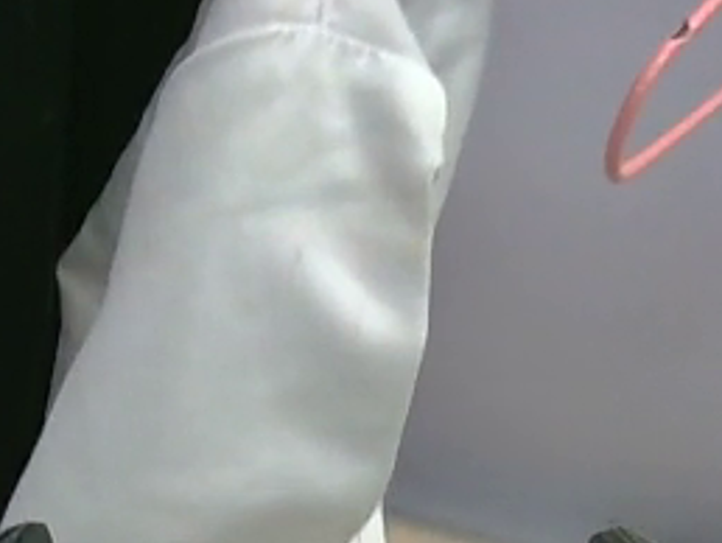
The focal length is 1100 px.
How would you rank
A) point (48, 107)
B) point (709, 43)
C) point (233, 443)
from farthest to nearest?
point (709, 43) > point (48, 107) > point (233, 443)

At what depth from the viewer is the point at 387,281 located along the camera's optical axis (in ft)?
0.643

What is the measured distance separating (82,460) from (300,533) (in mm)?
45

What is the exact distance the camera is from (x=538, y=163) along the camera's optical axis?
2.020 ft

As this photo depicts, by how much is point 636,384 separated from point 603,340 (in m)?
0.039

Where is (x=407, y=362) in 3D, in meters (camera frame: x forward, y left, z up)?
(0.201, -0.008, -0.017)

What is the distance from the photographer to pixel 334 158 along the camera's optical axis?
0.190 m

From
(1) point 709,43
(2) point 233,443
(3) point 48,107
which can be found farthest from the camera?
(1) point 709,43

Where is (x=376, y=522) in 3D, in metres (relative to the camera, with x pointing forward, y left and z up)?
(0.571, -0.008, -0.133)

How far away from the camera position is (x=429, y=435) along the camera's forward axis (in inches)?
27.76

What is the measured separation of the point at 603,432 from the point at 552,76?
0.228 meters

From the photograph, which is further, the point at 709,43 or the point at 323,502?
the point at 709,43

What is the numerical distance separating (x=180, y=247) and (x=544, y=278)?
47.5 centimetres

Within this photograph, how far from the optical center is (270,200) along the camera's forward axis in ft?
0.617

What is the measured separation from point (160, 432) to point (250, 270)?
0.033 m

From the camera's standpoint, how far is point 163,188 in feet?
0.625

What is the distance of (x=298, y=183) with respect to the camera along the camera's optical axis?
189mm

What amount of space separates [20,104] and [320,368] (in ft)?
0.270

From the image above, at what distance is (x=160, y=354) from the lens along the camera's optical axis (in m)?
0.190

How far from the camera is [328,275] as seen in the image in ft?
0.628

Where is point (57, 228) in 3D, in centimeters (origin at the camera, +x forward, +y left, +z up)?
(23.9, 6.6, 0.9)
